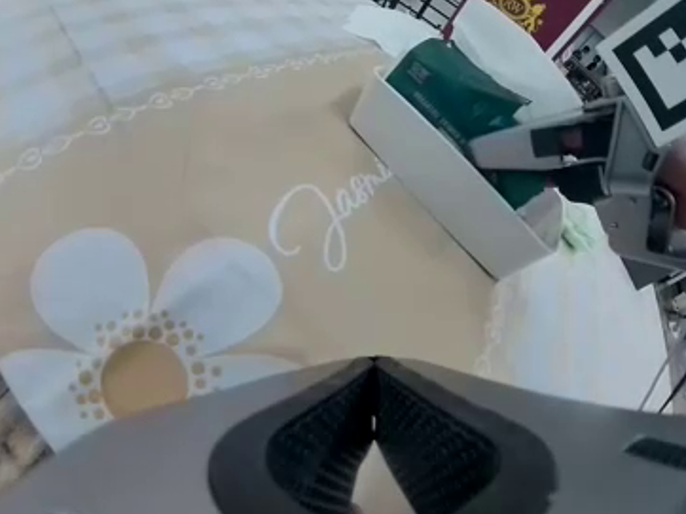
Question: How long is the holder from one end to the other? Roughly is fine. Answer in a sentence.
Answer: I'd say 8 inches.

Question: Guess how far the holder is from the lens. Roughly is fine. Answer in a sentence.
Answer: The holder sits about 9 inches away.

